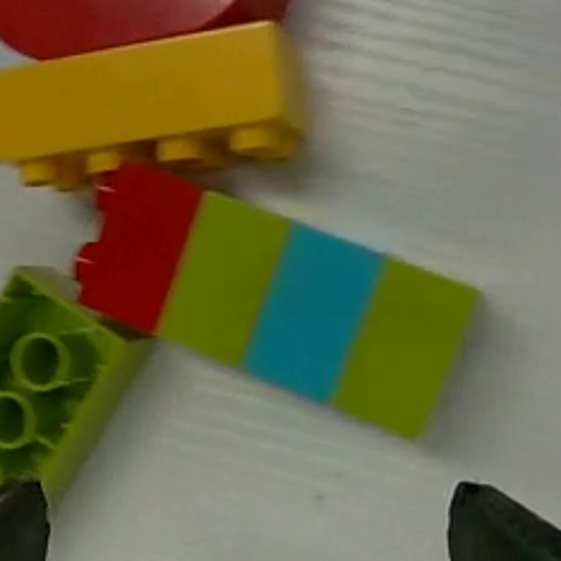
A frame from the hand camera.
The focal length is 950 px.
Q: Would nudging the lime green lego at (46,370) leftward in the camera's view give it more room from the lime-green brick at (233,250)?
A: yes
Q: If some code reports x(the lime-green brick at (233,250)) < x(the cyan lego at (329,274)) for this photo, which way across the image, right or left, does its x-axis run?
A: right
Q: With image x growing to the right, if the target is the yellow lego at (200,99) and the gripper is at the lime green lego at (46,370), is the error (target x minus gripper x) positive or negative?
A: positive
